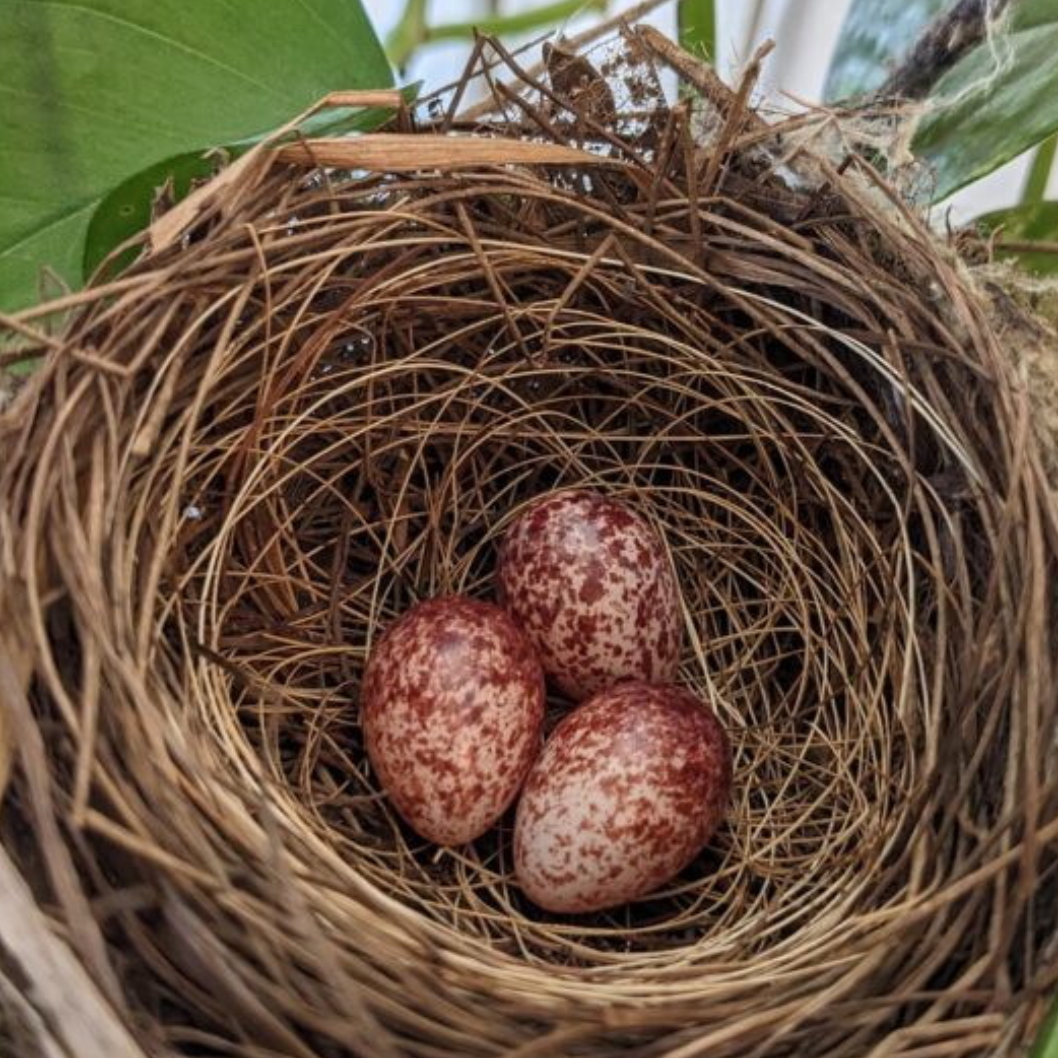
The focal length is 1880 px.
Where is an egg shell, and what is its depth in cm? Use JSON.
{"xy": [451, 715], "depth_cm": 15.3}
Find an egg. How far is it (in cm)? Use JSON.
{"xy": [620, 799], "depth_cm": 15.1}
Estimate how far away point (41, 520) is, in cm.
12.4
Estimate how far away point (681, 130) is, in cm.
14.7
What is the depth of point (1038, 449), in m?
0.132
